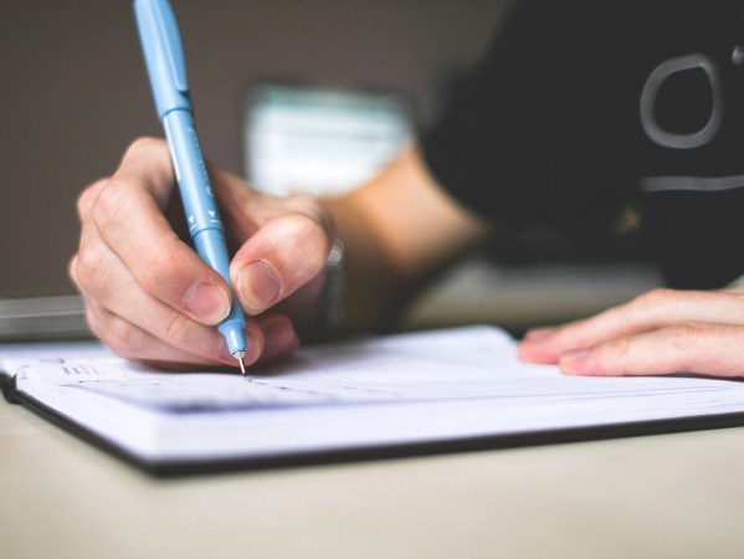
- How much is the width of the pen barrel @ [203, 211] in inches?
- Edge to edge, the pen barrel @ [203, 211] spans 0.4 in.
